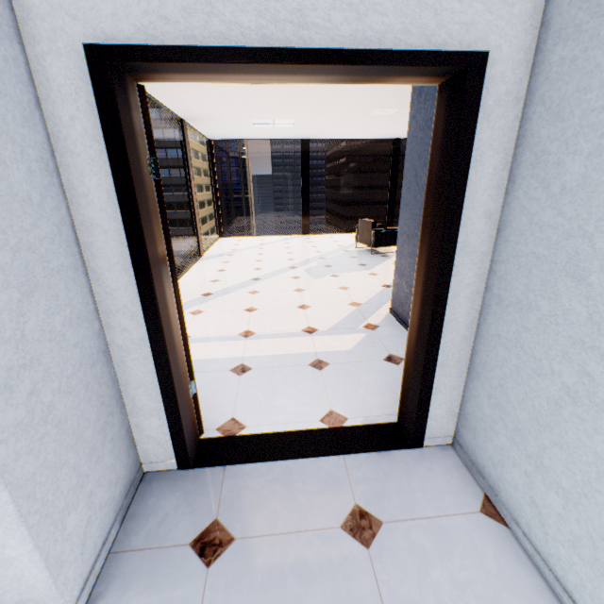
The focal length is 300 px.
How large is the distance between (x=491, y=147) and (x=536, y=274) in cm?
61

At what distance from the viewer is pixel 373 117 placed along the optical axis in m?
6.67

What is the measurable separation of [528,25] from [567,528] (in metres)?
2.05

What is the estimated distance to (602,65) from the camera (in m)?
1.01

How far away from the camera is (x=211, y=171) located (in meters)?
9.55

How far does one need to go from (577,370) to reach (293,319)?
9.92 ft

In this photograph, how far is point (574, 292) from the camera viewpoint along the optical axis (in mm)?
1147

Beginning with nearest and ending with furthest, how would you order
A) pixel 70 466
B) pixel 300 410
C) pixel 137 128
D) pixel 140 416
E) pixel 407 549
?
pixel 70 466
pixel 137 128
pixel 407 549
pixel 140 416
pixel 300 410

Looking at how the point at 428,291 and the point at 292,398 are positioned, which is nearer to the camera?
the point at 428,291

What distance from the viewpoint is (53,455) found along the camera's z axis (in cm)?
115

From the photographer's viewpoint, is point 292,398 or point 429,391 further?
point 292,398

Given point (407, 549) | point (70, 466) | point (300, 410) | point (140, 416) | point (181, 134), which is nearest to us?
point (70, 466)

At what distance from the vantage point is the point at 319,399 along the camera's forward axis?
246 cm

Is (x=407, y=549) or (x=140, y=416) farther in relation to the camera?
(x=140, y=416)

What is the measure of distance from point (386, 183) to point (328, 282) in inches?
2608

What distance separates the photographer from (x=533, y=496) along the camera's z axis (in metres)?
1.38

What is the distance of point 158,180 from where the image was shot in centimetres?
153

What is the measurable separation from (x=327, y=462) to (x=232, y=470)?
1.94ft

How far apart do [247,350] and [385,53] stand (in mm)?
2673

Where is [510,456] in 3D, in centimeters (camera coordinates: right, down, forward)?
(104, 77, 152)

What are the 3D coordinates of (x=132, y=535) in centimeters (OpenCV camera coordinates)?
(-85, 118, 152)

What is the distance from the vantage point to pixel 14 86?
1.06m

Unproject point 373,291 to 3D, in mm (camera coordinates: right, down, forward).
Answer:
(1163, -177, 4930)
